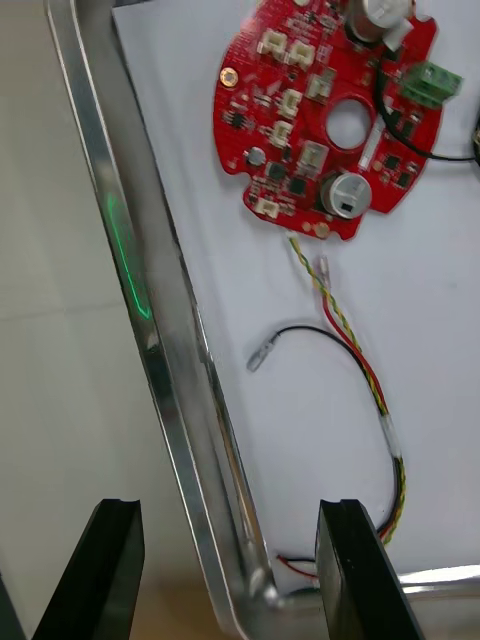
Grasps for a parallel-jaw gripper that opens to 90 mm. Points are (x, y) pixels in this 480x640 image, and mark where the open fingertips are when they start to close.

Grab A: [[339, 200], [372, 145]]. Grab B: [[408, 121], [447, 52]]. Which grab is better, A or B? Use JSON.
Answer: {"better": "B", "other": "misses"}

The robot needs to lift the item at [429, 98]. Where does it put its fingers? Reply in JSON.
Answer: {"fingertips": [[403, 128], [450, 43]]}

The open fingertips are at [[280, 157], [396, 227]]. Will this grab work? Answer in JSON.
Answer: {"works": true}

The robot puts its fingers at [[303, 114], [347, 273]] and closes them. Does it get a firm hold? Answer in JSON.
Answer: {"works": true}

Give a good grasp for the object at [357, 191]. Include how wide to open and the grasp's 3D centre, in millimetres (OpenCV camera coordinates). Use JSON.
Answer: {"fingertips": [[333, 243], [345, 141]], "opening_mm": 39, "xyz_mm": [43, -50, 158]}

